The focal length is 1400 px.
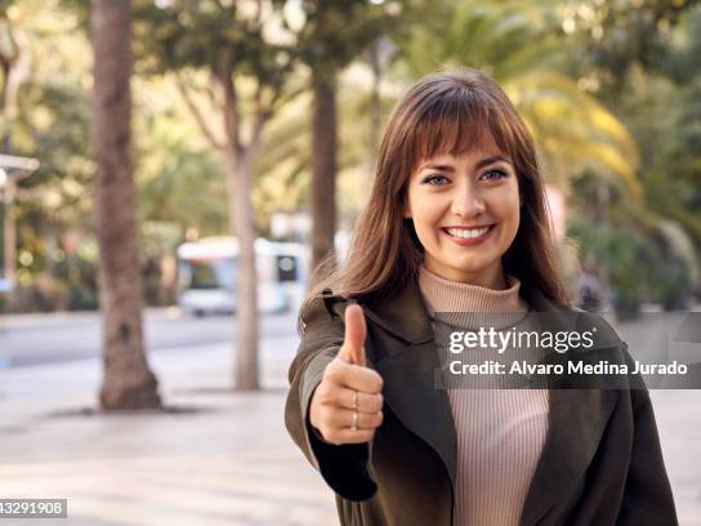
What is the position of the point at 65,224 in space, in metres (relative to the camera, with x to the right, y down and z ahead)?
(-10.17, -1.35, 49.85)

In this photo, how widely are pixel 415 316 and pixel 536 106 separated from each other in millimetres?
19402

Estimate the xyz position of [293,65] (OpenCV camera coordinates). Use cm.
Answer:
(-64, -222, 1567)

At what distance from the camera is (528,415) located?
2.19 m

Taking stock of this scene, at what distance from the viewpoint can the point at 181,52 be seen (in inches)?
588

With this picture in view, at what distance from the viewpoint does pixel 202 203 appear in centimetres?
5634

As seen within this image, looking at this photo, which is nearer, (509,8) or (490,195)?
(490,195)

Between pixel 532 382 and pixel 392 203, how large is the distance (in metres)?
0.38

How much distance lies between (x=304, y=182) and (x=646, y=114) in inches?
583

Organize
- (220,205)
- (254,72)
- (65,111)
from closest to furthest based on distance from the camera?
(254,72)
(65,111)
(220,205)

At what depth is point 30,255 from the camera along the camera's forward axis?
50265 mm

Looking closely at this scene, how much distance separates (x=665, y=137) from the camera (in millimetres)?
34492

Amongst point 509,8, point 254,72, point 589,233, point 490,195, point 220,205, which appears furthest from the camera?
point 220,205

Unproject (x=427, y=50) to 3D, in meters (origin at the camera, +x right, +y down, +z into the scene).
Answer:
(0.98, -2.72, 17.91)

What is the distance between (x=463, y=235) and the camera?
7.29 ft

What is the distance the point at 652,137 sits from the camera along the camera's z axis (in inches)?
1421

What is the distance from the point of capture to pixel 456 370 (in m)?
2.13

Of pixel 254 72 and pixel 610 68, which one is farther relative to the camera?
pixel 254 72

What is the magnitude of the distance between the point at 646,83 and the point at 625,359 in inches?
1274

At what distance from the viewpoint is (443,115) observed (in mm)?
2231

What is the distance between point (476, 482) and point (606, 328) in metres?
0.37

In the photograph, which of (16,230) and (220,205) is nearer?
(16,230)

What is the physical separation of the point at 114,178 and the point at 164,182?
1659 inches
